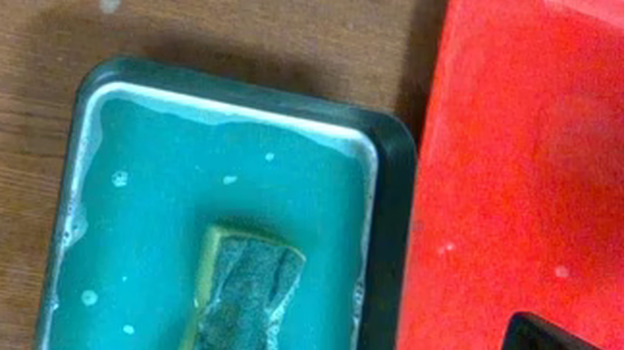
<question>Using depth, how far is the point at (307, 95) from the point at (264, 302), in cm? Round it. Reply in plain English.</question>
<answer>The distance of the point at (307, 95) from the point at (264, 302) is about 12 centimeters.</answer>
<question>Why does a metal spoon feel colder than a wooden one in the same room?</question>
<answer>Metal conducts heat away from your hand faster than wood does.</answer>
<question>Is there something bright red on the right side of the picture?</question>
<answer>Yes, there is a bright red surface on the right side.</answer>
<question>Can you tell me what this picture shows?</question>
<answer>A sponge sits in a dark-rimmed tray of teal liquid on a wooden surface, beside a bright red object.</answer>
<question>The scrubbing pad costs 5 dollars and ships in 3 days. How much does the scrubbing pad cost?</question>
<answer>5 dollars</answer>
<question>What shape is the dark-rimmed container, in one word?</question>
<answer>Rectangular</answer>
<question>How far into the scene is the tray seen at (139, 227), counting from the camera, in cm? Round it. Reply in plain English.</question>
<answer>The distance between the lens and the tray seen at (139, 227) is 33 centimeters.</answer>
